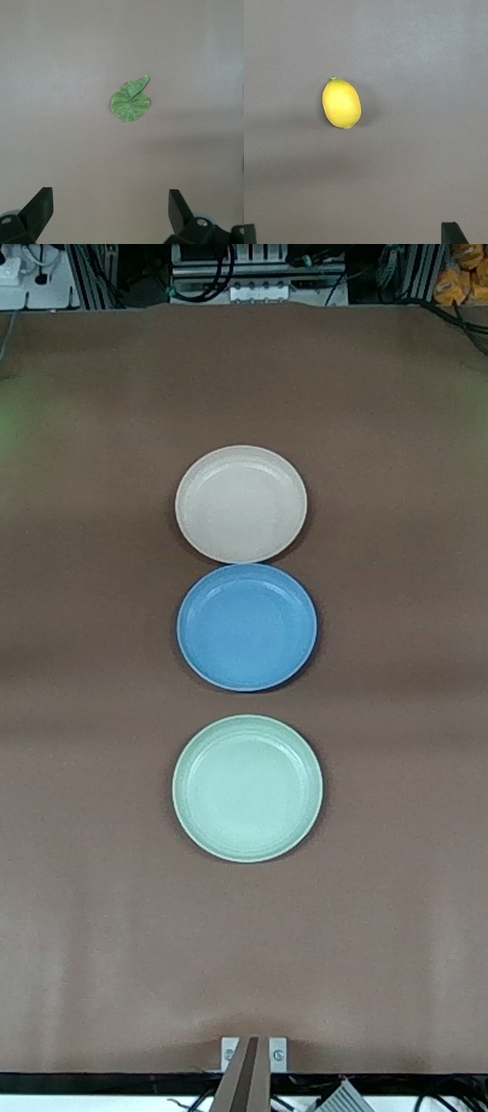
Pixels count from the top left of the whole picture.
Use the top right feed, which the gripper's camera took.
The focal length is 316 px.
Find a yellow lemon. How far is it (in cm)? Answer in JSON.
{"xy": [341, 103], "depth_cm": 52.1}
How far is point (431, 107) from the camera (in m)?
0.58
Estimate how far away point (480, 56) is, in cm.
57.0
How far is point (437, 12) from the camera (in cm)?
56.1
